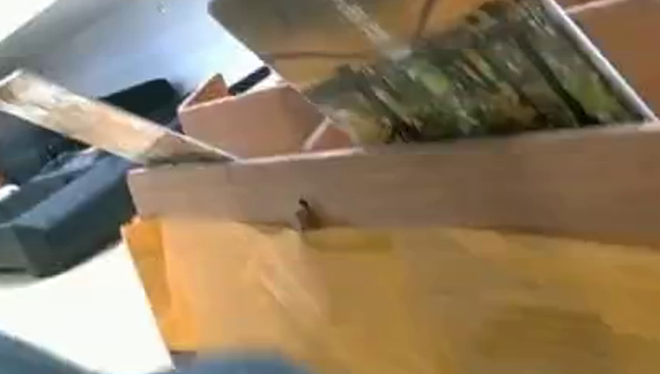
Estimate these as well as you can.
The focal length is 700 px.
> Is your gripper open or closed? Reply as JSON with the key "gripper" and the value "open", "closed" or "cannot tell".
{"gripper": "cannot tell"}
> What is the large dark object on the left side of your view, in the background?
a dark sofa or padded seat
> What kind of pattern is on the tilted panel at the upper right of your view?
It has a mottled pattern of green, yellow and dark patches, like a picture of woodland.
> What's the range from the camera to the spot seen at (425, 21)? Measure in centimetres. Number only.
9.2
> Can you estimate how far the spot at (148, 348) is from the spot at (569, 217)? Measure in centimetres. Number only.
20.1
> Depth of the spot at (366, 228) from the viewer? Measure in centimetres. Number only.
13.2
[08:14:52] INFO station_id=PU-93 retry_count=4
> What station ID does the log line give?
PU-93
